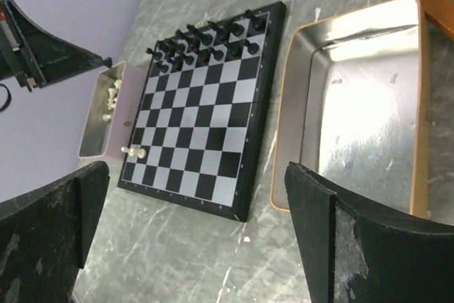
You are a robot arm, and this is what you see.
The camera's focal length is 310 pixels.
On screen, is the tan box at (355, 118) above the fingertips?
yes
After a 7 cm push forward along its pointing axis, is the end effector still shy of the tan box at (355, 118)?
yes
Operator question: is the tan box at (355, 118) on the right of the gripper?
yes
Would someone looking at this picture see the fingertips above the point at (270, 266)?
yes
